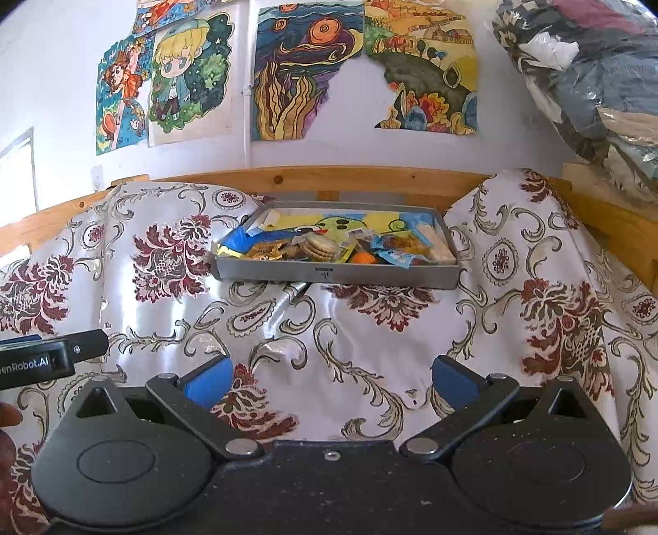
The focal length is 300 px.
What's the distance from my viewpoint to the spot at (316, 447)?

5.6 cm

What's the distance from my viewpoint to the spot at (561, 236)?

31.5 cm

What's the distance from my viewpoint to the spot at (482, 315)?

36.5 cm

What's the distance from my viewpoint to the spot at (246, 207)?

57.9 cm

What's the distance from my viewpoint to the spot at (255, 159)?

68.3 cm

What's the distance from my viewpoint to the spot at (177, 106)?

63.6 cm

